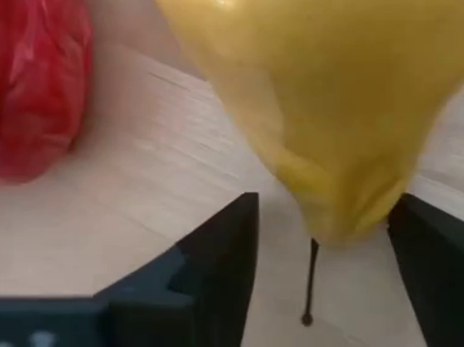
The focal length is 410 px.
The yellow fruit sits 70 millimeters from the camera.
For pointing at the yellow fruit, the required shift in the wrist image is up.
